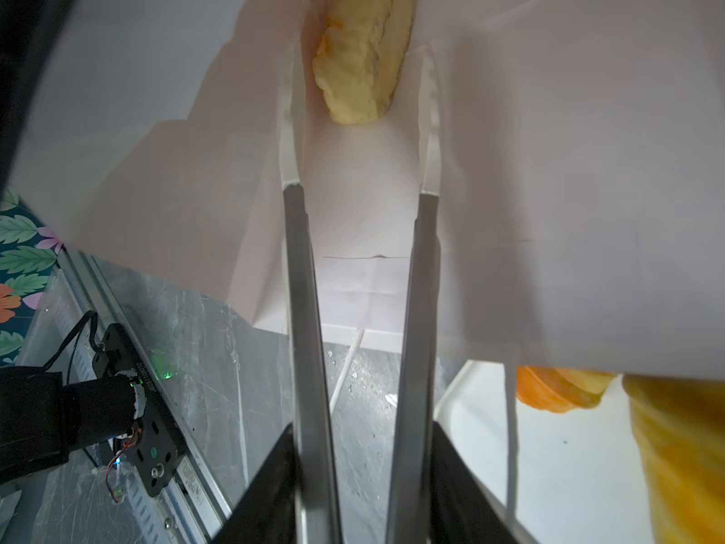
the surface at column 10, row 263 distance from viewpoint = 47.8 cm.
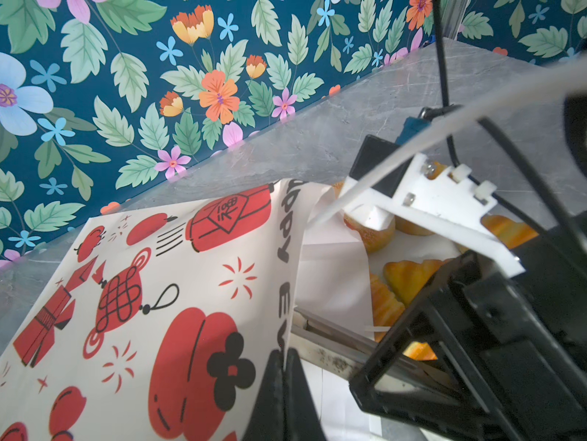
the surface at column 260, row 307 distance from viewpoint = 11.4 cm.
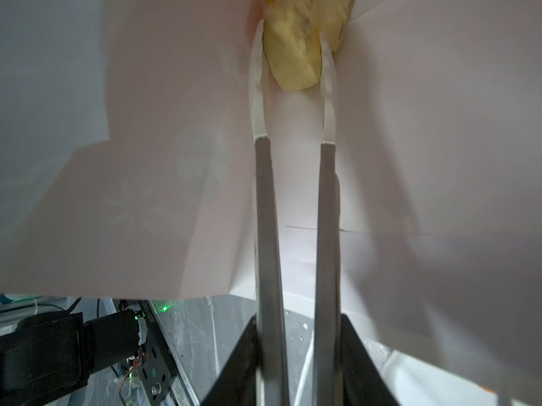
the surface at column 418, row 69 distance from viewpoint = 12.7 cm.
